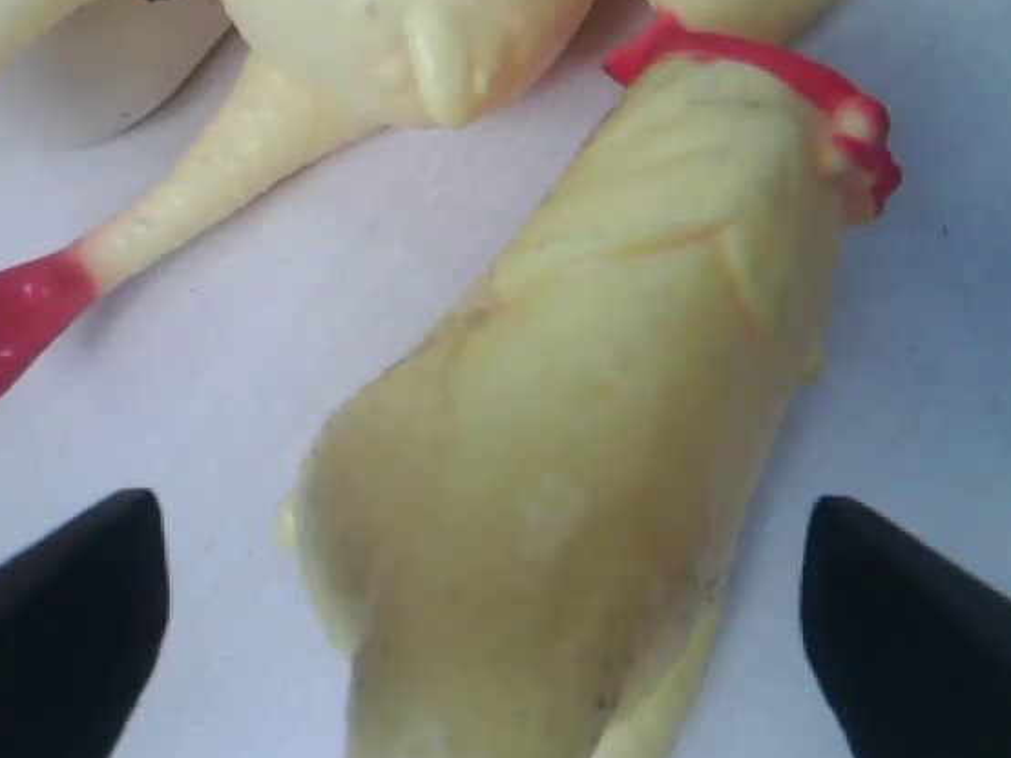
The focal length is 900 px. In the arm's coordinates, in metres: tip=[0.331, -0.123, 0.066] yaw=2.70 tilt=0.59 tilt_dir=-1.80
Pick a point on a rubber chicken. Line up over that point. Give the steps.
Rubber chicken: pixel (378, 22)
Going straight down, the gripper lands at: (491, 555)
Offset right in the image ≈ -0.023 m
Offset up in the image ≈ 0.091 m
Image right, in the arm's axes = (cos(yaw), sin(yaw)) = (cos(2.70), sin(2.70)) = (-0.904, 0.427)
Image up, in the arm's axes = (-sin(yaw), cos(yaw)) = (-0.427, -0.904)
Move = offset right × image right + offset up × image up = -0.023 × (-0.904, 0.427) + 0.091 × (-0.427, -0.904) = (-0.018, -0.092) m
Target = tip + move = (0.331, -0.123) + (-0.018, -0.092) = (0.313, -0.215) m
Distance to move = √((-0.018)² + (-0.092)²) = 0.094 m
Lined up to begin with (within 0.02 m)? 0.094 ≥ 0.02, so no
